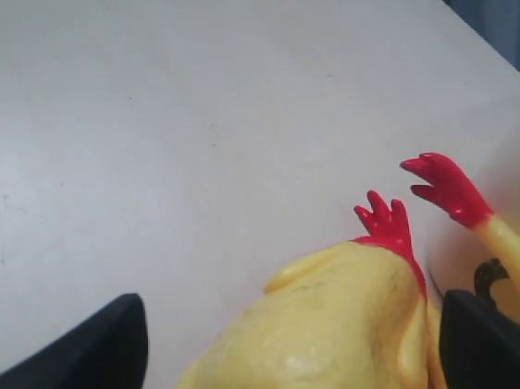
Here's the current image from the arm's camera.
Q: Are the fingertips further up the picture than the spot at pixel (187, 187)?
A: No.
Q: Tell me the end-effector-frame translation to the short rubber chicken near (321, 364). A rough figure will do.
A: Right 1 centimetre, then down 2 centimetres, then forward 1 centimetre.
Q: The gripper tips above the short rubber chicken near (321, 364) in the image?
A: Yes.
